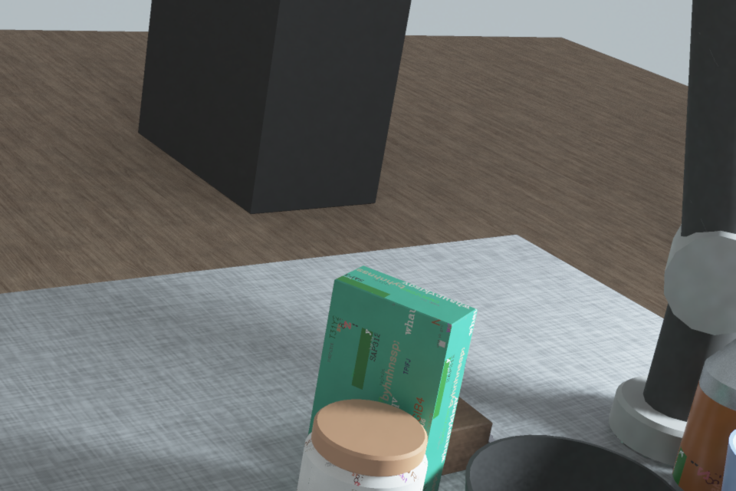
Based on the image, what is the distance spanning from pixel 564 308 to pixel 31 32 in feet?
14.032

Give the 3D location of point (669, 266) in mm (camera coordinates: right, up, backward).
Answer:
(242, -17, -1000)

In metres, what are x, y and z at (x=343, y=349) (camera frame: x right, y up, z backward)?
(-0.017, -0.071, -0.855)

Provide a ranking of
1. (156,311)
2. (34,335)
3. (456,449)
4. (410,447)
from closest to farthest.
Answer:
(410,447), (456,449), (34,335), (156,311)

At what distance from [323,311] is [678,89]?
5.368m

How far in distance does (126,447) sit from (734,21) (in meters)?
0.558

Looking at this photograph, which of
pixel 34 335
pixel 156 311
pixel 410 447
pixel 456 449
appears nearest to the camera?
pixel 410 447

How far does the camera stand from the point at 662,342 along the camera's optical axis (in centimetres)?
105.2

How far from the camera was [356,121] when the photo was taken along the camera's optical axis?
3.729 metres

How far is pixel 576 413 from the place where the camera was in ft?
3.634

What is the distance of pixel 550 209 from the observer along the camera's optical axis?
4145 mm

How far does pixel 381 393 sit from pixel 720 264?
31.5 cm

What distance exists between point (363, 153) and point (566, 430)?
2.758 metres

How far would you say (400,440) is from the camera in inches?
31.35

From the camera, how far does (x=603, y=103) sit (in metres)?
5.701

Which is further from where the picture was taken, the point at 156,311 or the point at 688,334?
the point at 156,311

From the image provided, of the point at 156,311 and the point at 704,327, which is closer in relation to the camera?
the point at 704,327

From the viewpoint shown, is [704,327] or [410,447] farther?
[704,327]

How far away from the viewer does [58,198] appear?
3503 mm

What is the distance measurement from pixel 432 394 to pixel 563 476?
0.165m

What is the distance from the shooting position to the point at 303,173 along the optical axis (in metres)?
3.688

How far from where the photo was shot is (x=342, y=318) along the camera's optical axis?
33.45 inches

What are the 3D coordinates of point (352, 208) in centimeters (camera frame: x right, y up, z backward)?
(-4.8, 11.4, -383.0)
